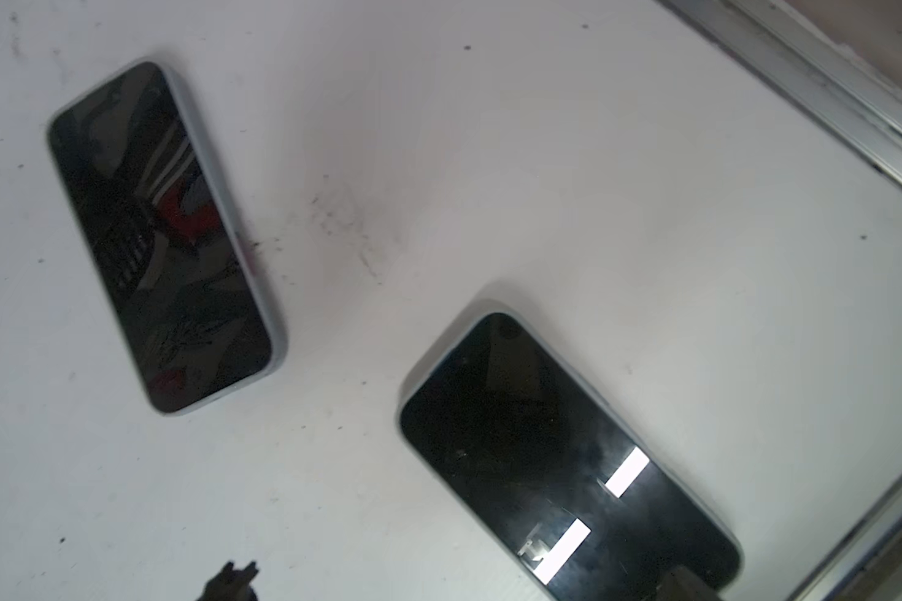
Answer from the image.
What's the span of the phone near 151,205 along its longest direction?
close to 5.9 in
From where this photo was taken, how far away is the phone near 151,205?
7.8 in.
